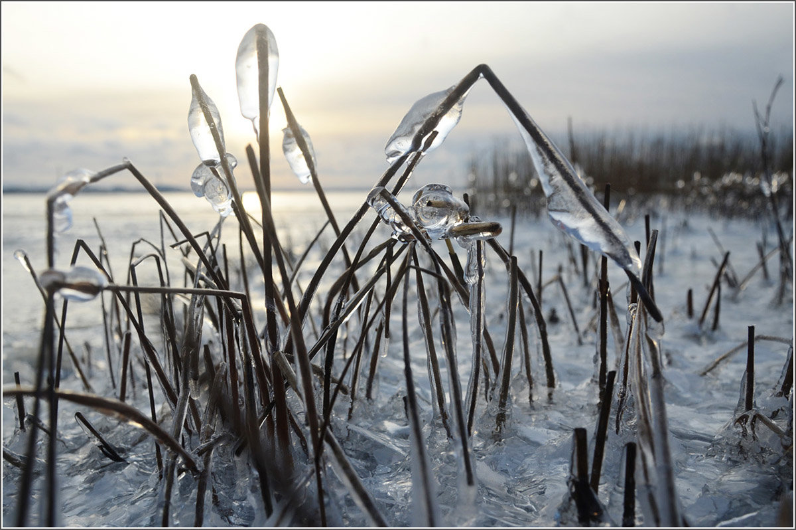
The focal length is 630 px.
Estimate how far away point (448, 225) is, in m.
0.366
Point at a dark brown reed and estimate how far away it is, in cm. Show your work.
Pixel: (432, 349)
Edge pixels: (411, 246), (450, 434)
Apparent size = sqrt((450 - 411)^2 + (434 - 246)^2) = 192 px
Real size ≈ 12.0 cm
Depth = focal length * real size / apparent size = 630 * 12.0 / 192 = 39.4 cm
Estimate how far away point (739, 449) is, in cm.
41.8
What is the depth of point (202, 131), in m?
0.374
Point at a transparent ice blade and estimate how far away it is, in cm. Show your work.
Pixel: (418, 121)
Edge pixels: (385, 154), (468, 90)
Apparent size = sqrt((468 - 385)^2 + (154 - 90)^2) = 105 px
Real size ≈ 5.6 cm
Depth = focal length * real size / apparent size = 630 * 5.6 / 105 = 33.6 cm
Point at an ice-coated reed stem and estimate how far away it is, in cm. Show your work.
Pixel: (508, 347)
Edge pixels: (500, 431), (516, 258)
Apparent size = sqrt((516 - 500)^2 + (431 - 258)^2) = 174 px
Real size ≈ 12.4 cm
Depth = focal length * real size / apparent size = 630 * 12.4 / 174 = 44.9 cm
